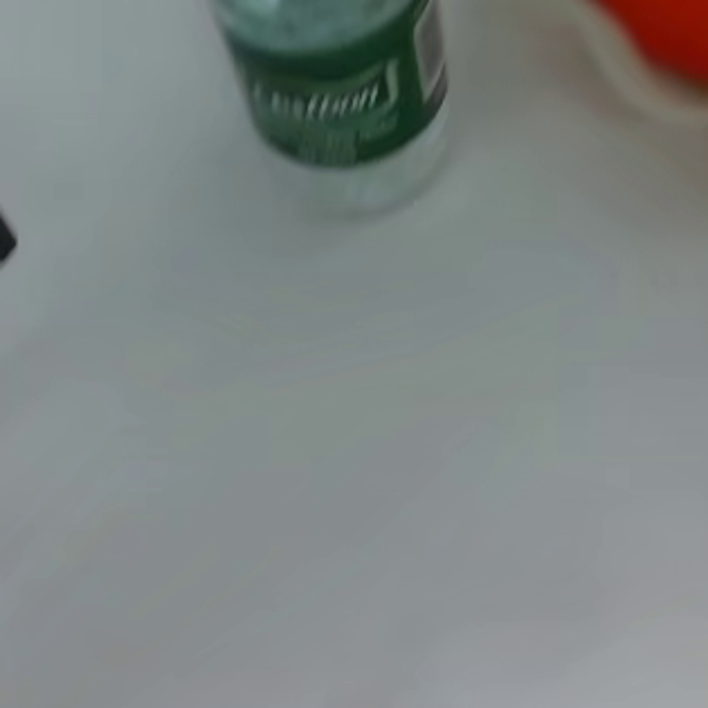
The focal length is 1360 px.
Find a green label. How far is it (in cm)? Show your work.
Pixel: (342, 102)
Opposite edges: (253, 113), (443, 57)
Size in pixels = sqrt((443 - 253)^2 + (113 - 57)^2) = 198 px
Actual size ≈ 5.4 cm
Distance from the camera = focal length * actual size / size in pixels = 1360 * 5.4 / 198 = 37.1 cm
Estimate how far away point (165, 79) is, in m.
0.452
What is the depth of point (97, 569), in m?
0.379
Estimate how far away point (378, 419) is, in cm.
38.2
